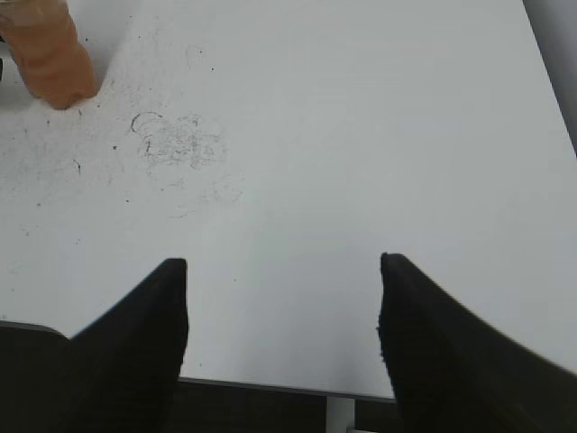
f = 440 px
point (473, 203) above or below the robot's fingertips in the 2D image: above
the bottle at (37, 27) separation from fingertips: 322 mm
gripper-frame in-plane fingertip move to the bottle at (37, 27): 180 mm left and 52 mm up
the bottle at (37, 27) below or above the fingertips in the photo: above
